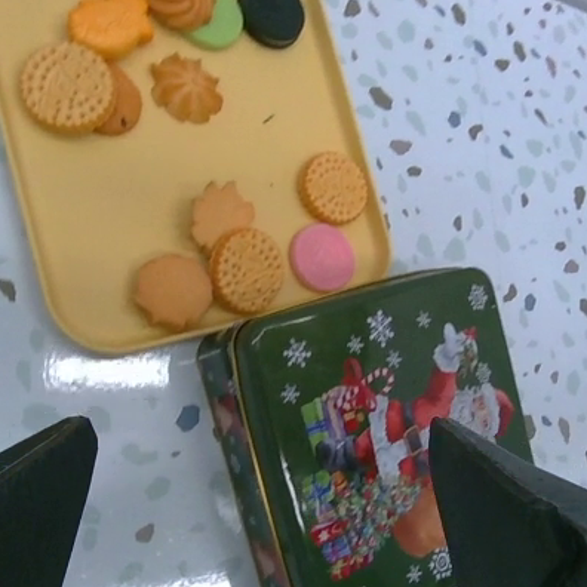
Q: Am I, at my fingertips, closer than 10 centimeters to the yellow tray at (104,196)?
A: No
